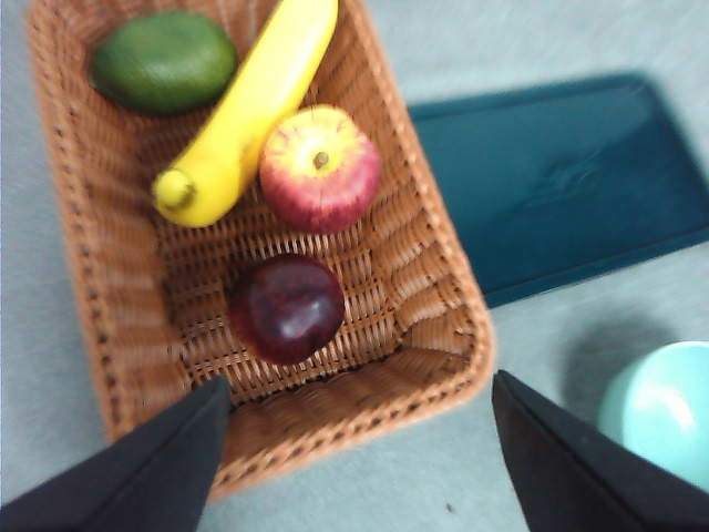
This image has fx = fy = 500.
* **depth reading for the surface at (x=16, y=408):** 273 mm
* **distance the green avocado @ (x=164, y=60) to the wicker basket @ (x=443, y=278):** 203 mm
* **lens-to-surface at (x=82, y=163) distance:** 261 mm
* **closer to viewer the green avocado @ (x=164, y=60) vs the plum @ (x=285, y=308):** the plum
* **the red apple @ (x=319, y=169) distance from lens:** 272 mm
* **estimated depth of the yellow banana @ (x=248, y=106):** 292 mm
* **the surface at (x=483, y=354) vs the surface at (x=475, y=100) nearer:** the surface at (x=483, y=354)
